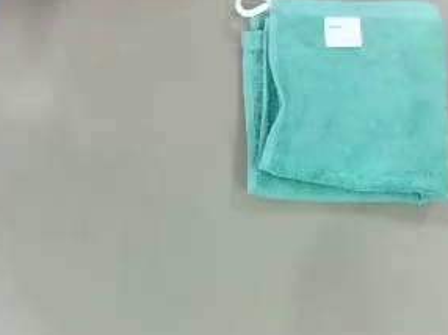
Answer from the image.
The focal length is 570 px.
The way the white tag must go, vertically in the frame, to land at the green towel at (346, 124) is down.
The direction the green towel at (346, 124) must move sideways to be horizontally centred in the image is left.
